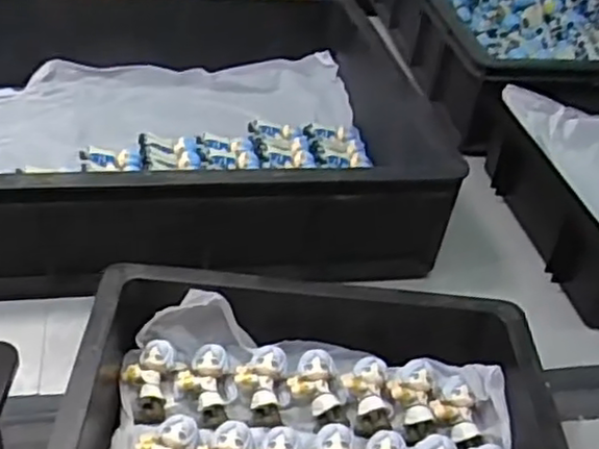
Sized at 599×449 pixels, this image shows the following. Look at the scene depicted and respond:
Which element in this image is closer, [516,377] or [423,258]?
[516,377]

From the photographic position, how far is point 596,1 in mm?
1109

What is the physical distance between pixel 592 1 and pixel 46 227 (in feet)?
2.916

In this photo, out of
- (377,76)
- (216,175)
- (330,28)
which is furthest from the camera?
(330,28)

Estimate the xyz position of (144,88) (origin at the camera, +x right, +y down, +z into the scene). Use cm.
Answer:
(-19.0, -16.4, 88.4)

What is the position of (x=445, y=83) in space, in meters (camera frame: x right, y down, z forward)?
(0.182, -0.173, 0.935)

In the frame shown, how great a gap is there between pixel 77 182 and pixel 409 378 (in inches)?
11.67

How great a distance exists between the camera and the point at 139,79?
2.931ft

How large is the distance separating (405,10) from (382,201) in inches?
20.78

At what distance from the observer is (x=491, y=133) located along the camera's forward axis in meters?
0.818

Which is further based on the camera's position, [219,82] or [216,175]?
[219,82]

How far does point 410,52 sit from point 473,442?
0.680 m

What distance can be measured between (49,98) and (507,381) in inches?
24.25

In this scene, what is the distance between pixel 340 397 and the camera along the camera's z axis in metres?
0.520

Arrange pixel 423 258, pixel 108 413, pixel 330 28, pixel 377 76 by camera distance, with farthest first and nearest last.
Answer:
pixel 330 28 → pixel 377 76 → pixel 423 258 → pixel 108 413

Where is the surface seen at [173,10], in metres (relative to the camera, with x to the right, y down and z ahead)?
(-0.147, -0.244, 0.853)

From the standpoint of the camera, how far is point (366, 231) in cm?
62.5

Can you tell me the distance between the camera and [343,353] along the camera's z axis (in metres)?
0.542

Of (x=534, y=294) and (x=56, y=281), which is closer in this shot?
(x=56, y=281)

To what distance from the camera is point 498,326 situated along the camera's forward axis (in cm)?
52.8

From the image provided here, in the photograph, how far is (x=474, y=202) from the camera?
2.634 ft

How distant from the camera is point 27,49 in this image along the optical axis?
0.839 metres

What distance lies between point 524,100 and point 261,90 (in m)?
0.309
